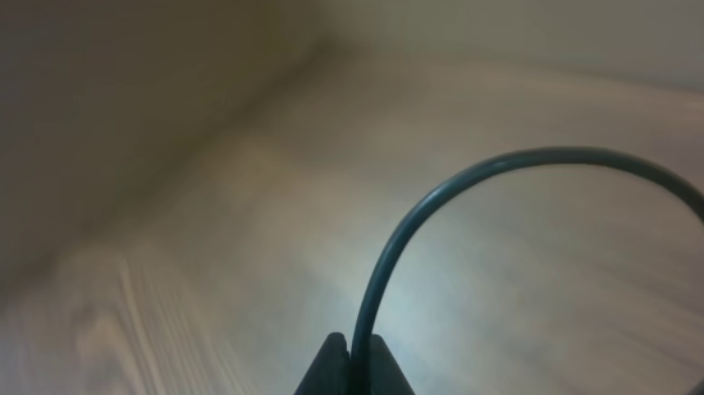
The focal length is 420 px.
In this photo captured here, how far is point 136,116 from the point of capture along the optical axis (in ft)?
2.230

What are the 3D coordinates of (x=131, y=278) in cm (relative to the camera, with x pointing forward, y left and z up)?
(57.3, 30.5, -11.1)

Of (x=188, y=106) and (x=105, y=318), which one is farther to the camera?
(x=188, y=106)

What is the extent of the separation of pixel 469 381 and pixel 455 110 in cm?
34.7

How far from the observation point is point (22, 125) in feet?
1.944

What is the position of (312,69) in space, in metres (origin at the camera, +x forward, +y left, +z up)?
(0.789, 0.074, 0.243)

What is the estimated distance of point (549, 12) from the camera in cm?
48.2

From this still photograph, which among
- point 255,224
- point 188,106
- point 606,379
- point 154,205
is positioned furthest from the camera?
point 188,106

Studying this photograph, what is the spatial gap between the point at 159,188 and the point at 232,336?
1.238ft

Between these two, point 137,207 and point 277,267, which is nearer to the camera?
point 277,267

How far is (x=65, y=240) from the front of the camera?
68.4cm

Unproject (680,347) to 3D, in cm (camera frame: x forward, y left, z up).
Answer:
(28.2, -22.8, -10.4)

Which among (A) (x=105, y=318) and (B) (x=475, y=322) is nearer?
(B) (x=475, y=322)

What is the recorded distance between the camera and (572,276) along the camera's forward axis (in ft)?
1.126

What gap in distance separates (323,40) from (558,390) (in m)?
0.739

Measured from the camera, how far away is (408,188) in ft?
1.590

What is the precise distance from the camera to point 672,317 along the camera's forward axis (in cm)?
29.5

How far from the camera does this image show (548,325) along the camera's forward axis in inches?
12.80

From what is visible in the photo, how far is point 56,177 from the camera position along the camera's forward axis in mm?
642

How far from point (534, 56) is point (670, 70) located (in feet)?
0.503

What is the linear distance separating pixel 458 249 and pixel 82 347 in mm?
478

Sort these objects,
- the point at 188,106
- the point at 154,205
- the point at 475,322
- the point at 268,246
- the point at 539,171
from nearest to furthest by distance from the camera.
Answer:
the point at 475,322, the point at 539,171, the point at 268,246, the point at 154,205, the point at 188,106

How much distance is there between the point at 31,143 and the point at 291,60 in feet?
1.468
